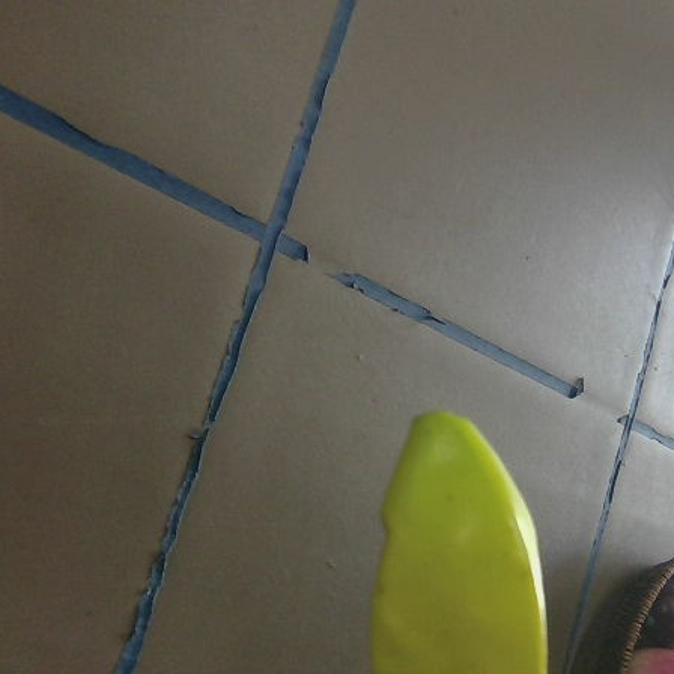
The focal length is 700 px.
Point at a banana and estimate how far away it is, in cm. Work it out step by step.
Pixel: (459, 643)
Edges: (381, 567), (539, 567)
Span in the image = 539 - 381 = 158 px
Physical span ≈ 3.4 cm
Depth = focal length * physical span / span in the image = 700 * 3.4 / 158 = 15.1 cm
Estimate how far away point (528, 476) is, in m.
0.543
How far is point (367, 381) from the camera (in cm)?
42.8
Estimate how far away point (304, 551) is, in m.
0.409
